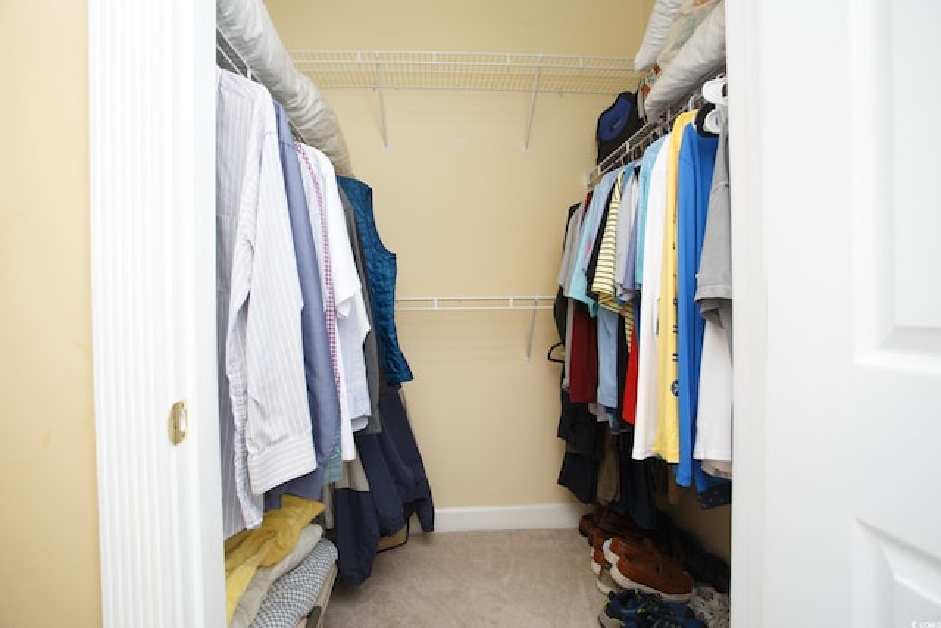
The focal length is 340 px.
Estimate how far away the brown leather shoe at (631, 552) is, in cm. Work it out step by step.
Edges: (605, 558), (658, 550)
Physical span parallel to the image plane ≈ 20.6 cm
Apparent span = √((658 − 605)² + (558 − 550)²) = 54 px
Depth = focal length × physical span / apparent span = 340 × 20.6 / 54 = 129.7 cm
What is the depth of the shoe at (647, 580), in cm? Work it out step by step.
Edges: (611, 564), (693, 584)
Physical span parallel to the image plane ≈ 29.7 cm
Apparent span = √((693 − 611)² + (584 − 564)²) = 84 px
Depth = focal length × physical span / apparent span = 340 × 29.7 / 84 = 120.2 cm
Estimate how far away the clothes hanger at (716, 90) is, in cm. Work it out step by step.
Edges: (719, 74), (719, 106)
Physical span parallel to the image plane ≈ 6.8 cm
Apparent span = 106 − 74 = 32 px
Depth = focal length × physical span / apparent span = 340 × 6.8 / 32 = 72.2 cm
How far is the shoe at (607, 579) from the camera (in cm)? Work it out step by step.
Edges: (603, 565), (619, 591)
Physical span parallel to the image plane ≈ 11.2 cm
Apparent span = √((619 − 603)² + (591 − 565)²) = 31 px
Depth = focal length × physical span / apparent span = 340 × 11.2 / 31 = 122.8 cm
